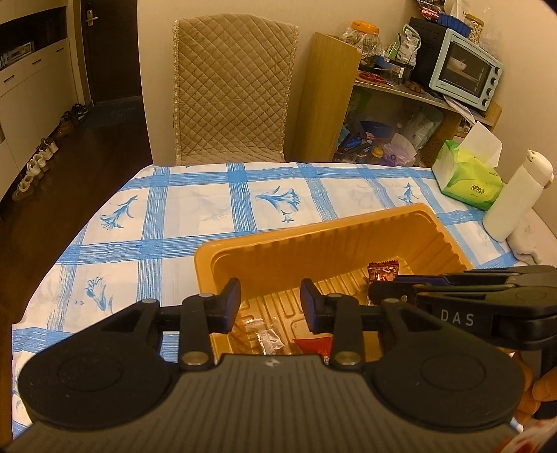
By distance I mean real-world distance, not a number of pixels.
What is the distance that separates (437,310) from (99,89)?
321.5 cm

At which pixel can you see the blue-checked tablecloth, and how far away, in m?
(174, 223), 0.304 m

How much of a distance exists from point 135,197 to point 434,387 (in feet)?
1.216

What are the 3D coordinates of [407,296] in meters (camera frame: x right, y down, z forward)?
(0.093, 0.052, 0.155)

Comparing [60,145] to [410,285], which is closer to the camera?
[410,285]

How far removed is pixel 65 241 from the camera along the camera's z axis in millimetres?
1084

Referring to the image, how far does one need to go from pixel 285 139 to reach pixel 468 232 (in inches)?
41.20

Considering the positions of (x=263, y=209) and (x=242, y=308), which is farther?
(x=263, y=209)

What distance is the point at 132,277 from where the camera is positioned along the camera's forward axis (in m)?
0.246

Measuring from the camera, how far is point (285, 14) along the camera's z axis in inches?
32.00

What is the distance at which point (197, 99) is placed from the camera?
83.4 cm

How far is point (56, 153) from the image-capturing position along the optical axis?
158.6 cm

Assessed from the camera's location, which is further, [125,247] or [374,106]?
[374,106]

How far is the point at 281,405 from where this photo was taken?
44 mm

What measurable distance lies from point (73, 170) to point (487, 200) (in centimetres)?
221.2

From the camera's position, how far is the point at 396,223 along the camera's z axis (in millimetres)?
272

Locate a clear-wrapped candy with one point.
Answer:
(250,323)

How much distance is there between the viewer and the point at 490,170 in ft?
1.218

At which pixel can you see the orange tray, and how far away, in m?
(313, 230), 0.236 m

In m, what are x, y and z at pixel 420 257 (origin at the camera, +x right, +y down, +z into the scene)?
(0.184, 0.046, 0.284)
